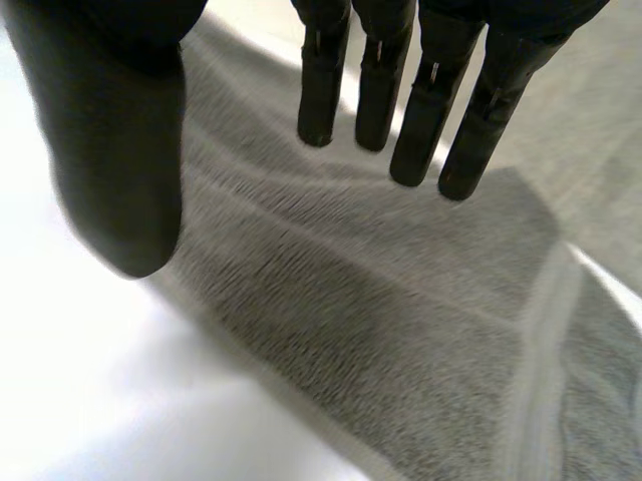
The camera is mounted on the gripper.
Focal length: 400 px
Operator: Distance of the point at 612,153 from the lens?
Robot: 52.9 cm
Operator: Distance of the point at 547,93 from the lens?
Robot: 58.1 cm
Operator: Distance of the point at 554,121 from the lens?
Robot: 57.7 cm
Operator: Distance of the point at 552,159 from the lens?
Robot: 58.2 cm
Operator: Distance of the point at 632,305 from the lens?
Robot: 48.1 cm
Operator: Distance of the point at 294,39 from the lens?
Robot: 79.2 cm
